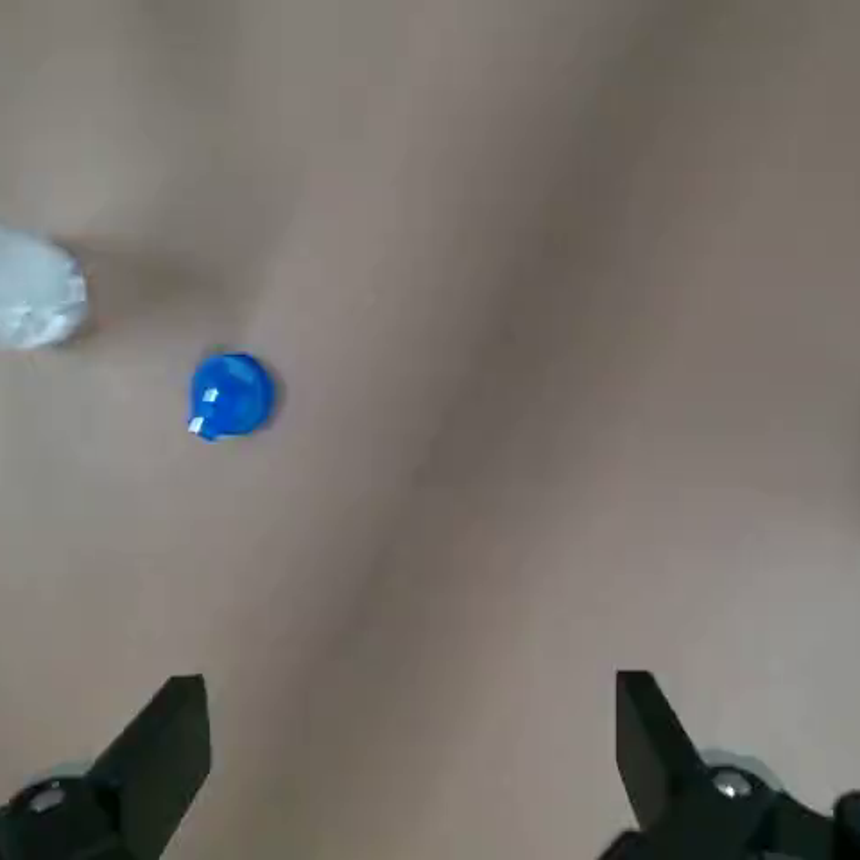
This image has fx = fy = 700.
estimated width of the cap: 64 mm
